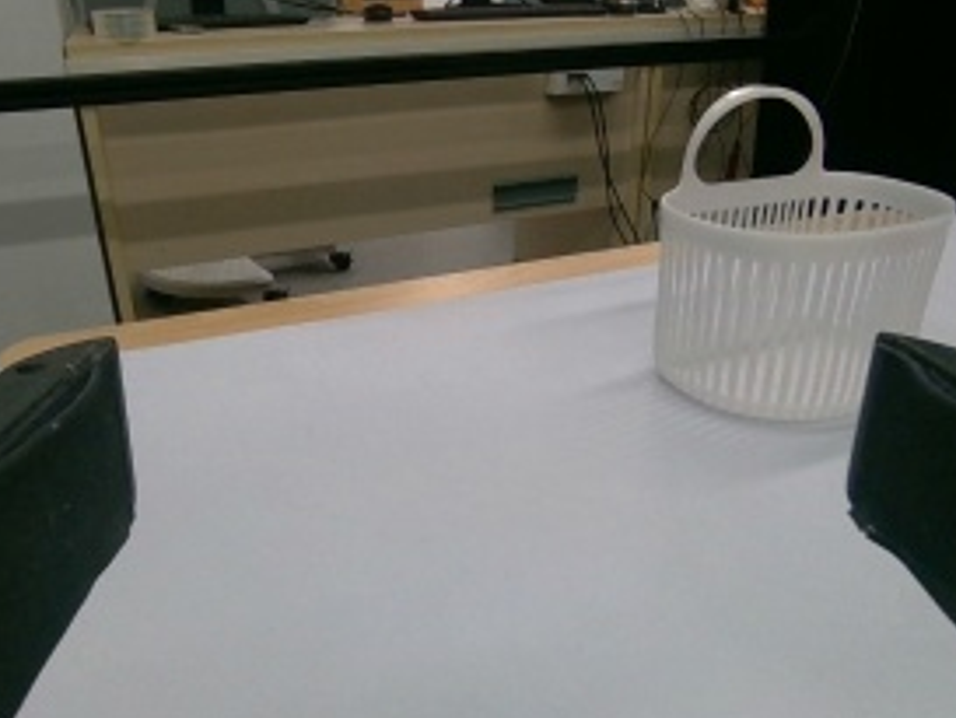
Q: Width across the basket, please. Report lengths in cm. Digits only.
A: 12.8
